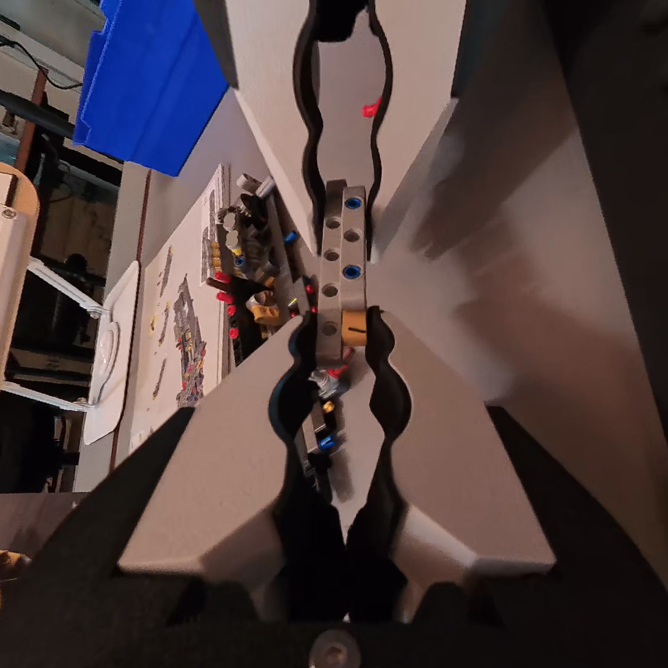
Need depth of the grey Technic beam @ (342, 259) from the camera. [centimeters] Round it. 14 cm.
Need depth of the tabletop @ (190, 174) from the camera. [centimeters] Round it. 47 cm.
Need depth of point (474, 184) from the camera. [centimeters] Round it. 17 cm.
Need depth of point (488, 132) from the camera. [centimeters] Round it. 18 cm.
Need depth of point (512, 108) from the camera. [centimeters] Round it. 17 cm.
Need depth of point (474, 317) from the camera. [centimeters] Round it. 16 cm.
